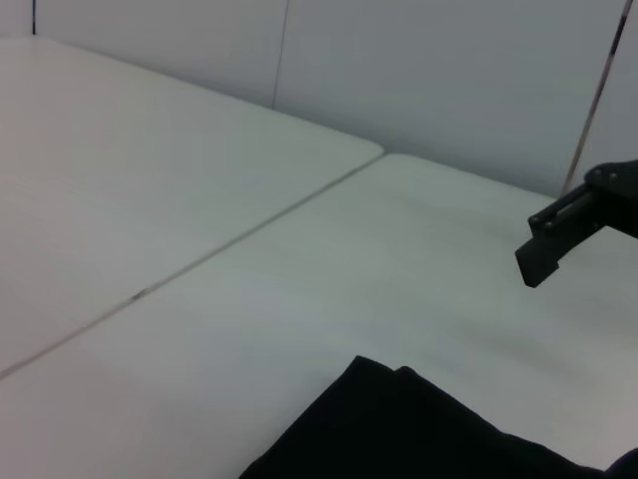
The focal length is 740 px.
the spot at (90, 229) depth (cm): 57.8
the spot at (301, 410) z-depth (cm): 42.7
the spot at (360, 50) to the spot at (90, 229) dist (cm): 44.2
